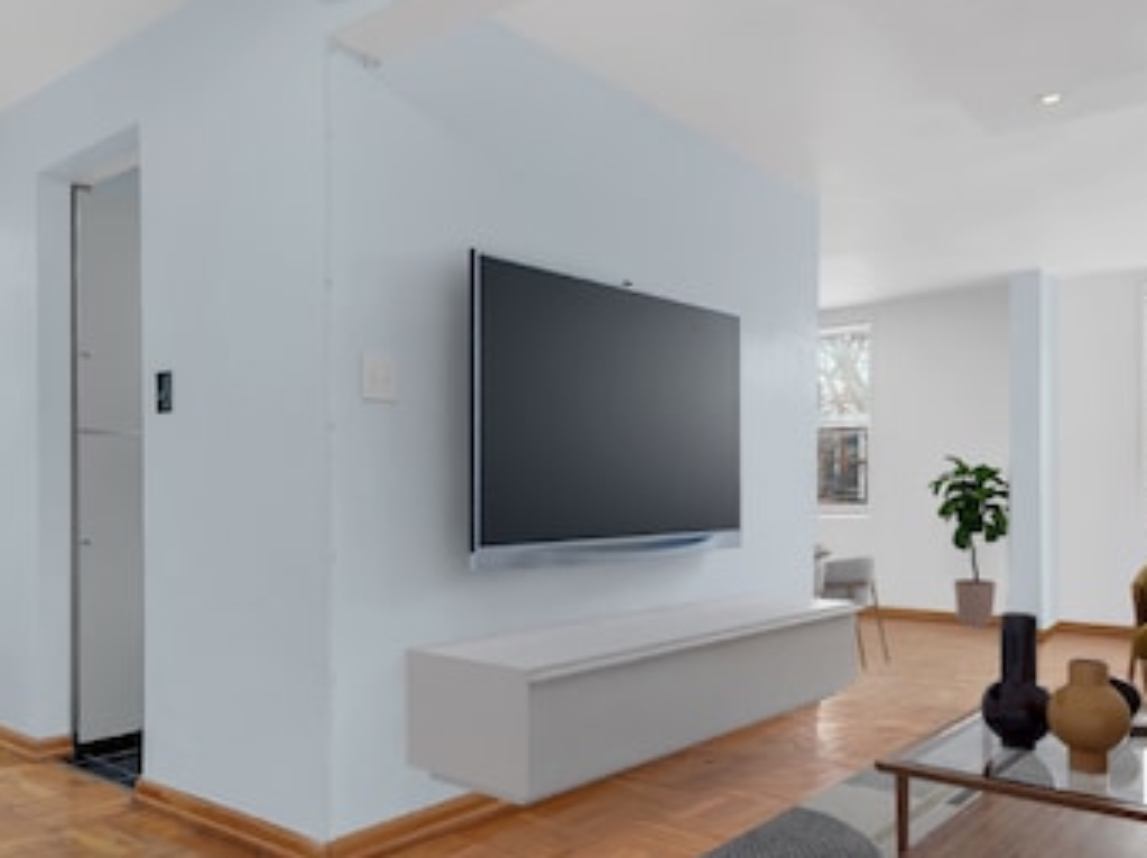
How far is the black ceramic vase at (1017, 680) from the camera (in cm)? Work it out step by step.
Opposite edges: (1014, 612), (1014, 749)
True size ≈ 35.5 cm
Size in pixels = 749 − 612 = 137 px
Focal length ≈ 1020 px
Depth = focal length × true size / size in pixels = 1020 × 35.5 / 137 = 264.3 cm
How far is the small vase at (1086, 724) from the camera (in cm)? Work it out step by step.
Opposite edges: (1090, 657), (1090, 775)
True size ≈ 28.2 cm
Size in pixels = 775 − 657 = 118 px
Depth = focal length × true size / size in pixels = 1020 × 28.2 / 118 = 243.8 cm
